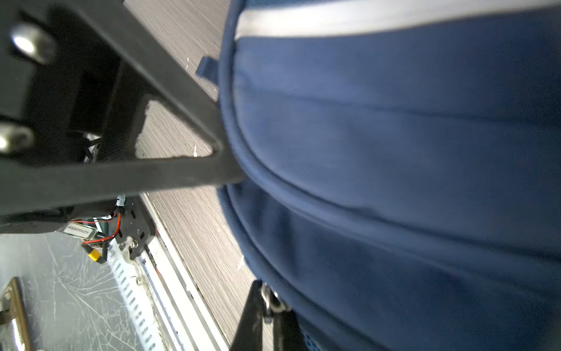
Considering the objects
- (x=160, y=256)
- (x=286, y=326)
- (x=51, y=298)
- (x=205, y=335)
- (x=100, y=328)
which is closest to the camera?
(x=286, y=326)

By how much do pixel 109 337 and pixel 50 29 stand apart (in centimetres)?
42.8

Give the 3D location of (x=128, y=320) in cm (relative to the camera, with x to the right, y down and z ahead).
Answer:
(-21.4, 20.4, 29.5)

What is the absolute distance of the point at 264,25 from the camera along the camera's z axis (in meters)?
0.061

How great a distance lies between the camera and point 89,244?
277 mm

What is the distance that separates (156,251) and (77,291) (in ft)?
0.707

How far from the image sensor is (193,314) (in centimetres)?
25.1

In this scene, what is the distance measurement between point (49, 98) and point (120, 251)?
0.344 metres

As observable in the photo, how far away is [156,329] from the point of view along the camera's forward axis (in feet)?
0.896

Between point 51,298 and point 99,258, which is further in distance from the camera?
point 51,298

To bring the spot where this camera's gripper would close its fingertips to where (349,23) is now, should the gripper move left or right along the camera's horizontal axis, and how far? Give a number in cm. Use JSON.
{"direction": "right", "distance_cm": 2.3}

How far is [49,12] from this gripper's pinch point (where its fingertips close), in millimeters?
112

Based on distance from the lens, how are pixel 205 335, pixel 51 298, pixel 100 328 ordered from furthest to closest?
pixel 51 298
pixel 100 328
pixel 205 335

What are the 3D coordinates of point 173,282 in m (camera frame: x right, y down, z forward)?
(-0.133, 0.137, 0.269)

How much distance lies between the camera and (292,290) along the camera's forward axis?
0.063m

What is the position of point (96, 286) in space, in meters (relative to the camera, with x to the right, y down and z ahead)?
(-0.295, 0.175, 0.332)

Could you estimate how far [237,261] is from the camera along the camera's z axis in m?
0.230

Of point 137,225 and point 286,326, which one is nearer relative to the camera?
point 286,326

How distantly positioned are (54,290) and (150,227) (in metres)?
0.307

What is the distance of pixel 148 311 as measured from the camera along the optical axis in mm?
281

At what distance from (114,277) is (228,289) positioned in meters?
0.219

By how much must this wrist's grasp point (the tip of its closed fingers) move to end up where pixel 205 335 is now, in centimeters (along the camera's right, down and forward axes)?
(-7.9, 13.3, 14.7)

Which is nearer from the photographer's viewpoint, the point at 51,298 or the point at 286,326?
the point at 286,326

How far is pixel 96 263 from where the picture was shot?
336mm

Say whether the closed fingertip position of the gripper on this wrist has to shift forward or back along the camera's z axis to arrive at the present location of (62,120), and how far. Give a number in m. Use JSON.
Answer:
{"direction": "back", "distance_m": 0.038}

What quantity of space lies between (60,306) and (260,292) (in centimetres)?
52.7

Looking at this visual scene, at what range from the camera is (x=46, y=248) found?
412 millimetres
